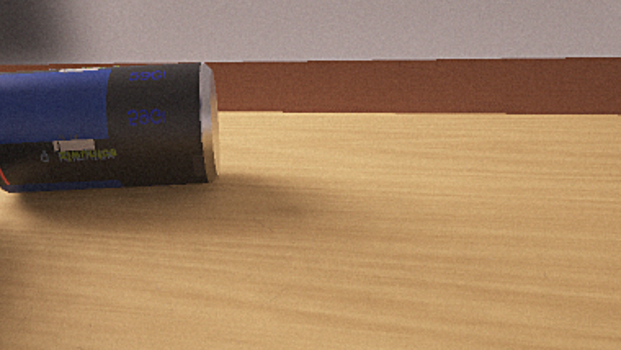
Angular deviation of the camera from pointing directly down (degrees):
70°
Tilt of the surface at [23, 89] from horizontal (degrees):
33°
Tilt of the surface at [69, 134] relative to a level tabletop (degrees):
80°
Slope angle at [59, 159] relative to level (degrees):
78°
